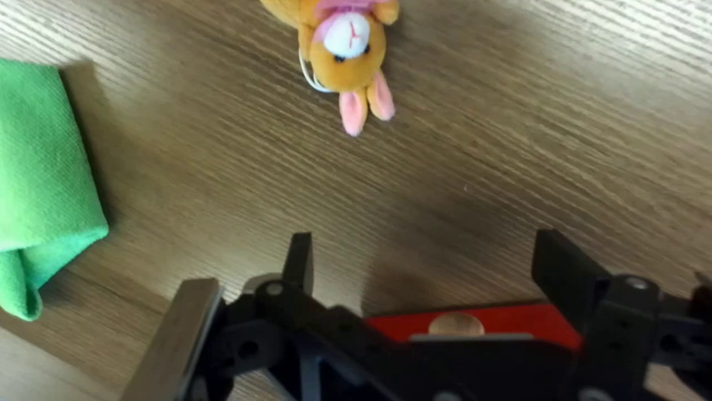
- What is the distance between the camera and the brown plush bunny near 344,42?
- about 17.8 cm
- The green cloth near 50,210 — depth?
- about 22.3 cm
